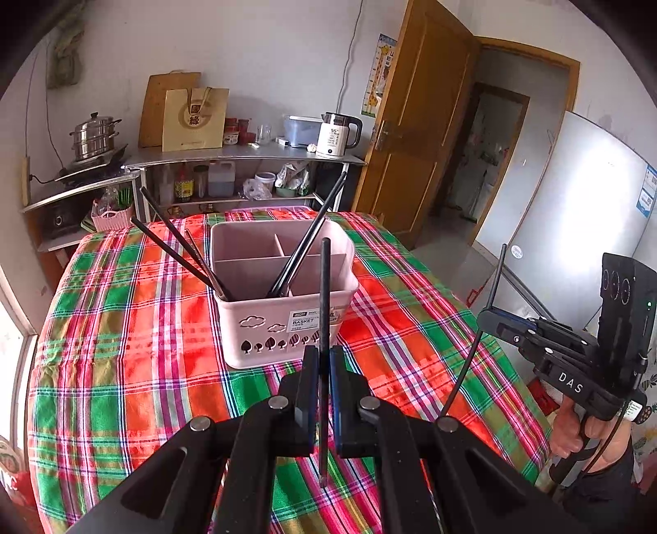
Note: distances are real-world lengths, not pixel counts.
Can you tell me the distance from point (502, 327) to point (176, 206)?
61.74 inches

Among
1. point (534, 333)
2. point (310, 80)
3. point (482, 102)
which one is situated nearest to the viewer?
point (534, 333)

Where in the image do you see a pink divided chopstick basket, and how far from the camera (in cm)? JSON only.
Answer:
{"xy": [283, 312], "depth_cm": 24.4}

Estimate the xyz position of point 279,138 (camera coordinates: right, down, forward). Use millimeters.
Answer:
(-279, -890, 1304)

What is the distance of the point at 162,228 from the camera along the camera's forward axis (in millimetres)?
448

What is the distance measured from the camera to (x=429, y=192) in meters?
1.723

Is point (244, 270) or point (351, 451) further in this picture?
point (244, 270)

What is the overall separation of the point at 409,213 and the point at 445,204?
6.103 feet

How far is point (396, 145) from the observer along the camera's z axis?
125.6 centimetres

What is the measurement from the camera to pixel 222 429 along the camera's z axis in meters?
0.067

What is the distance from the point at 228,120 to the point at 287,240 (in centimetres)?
130.4

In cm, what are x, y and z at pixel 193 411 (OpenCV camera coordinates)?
(-14.2, 13.3, 22.1)

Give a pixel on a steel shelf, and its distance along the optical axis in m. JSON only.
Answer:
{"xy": [246, 154], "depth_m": 0.989}

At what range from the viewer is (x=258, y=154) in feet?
3.347

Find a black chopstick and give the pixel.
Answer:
(325,288)

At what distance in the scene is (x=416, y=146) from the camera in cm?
133.4

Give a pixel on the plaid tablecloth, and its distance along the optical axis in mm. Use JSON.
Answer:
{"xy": [123, 370], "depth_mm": 222}

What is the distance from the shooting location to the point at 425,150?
139.9cm

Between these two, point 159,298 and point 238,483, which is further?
point 159,298

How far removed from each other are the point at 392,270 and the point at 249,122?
4.307 ft

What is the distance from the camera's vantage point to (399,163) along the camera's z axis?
1.368m
